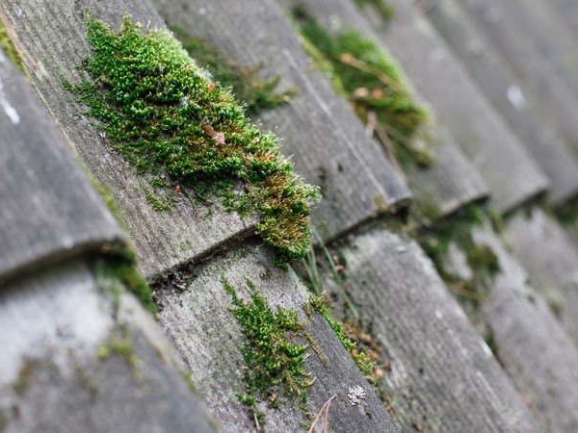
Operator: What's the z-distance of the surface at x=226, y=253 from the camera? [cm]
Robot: 34.0
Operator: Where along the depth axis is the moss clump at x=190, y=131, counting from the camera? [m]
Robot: 0.337
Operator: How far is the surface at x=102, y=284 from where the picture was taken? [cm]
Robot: 28.5
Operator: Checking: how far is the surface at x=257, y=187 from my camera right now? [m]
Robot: 0.343
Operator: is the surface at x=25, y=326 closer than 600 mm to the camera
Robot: yes
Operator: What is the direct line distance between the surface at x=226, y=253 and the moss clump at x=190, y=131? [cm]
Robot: 5.5
